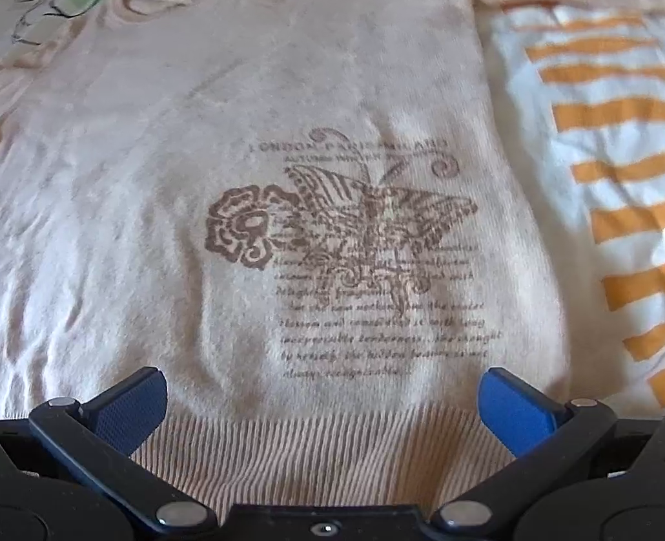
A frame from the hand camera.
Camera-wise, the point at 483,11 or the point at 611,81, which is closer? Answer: The point at 611,81
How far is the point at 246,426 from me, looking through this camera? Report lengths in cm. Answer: Around 18.2 centimeters
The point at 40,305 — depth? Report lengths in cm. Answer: Around 23.0 centimeters
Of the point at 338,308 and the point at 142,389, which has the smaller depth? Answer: The point at 142,389
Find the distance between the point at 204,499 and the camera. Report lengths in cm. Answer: Around 16.5 centimeters
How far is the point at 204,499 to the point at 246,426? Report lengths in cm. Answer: Around 3.4 centimeters
